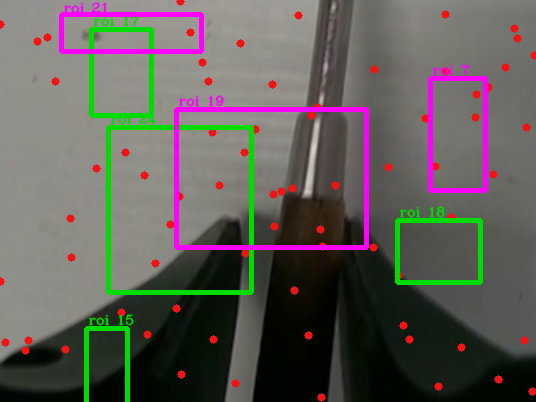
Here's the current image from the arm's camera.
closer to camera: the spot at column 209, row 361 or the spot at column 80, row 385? The spot at column 80, row 385.
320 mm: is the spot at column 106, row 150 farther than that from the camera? No.
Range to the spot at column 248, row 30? 141 mm.
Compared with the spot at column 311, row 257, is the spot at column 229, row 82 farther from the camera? Yes.
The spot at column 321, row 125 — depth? 120 mm.
